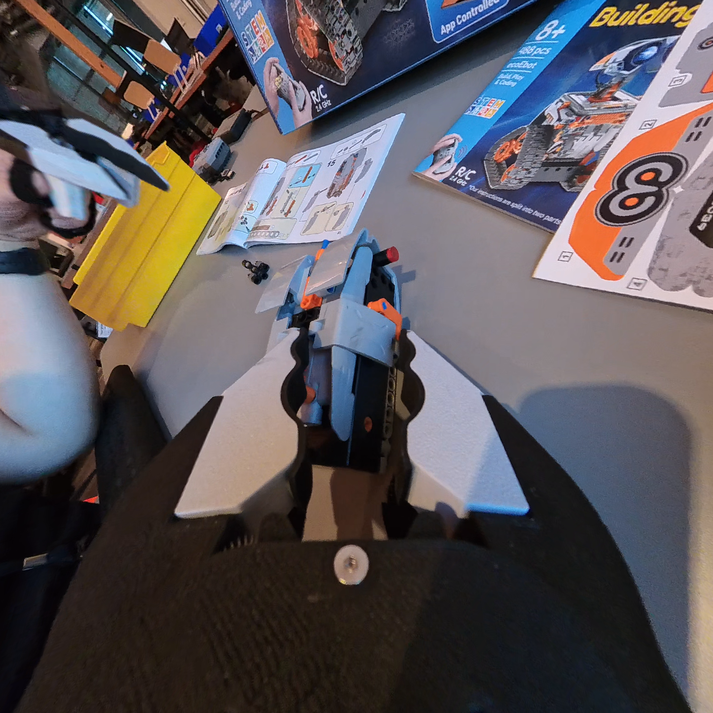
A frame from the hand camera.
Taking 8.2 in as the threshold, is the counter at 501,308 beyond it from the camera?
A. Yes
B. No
B
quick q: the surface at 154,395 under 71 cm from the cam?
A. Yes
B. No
A
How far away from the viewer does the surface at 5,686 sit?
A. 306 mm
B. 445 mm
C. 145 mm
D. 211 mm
D
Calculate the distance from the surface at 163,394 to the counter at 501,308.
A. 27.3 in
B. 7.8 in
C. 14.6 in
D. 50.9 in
C
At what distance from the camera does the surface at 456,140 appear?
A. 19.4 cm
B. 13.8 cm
A
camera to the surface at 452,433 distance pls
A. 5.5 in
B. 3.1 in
B
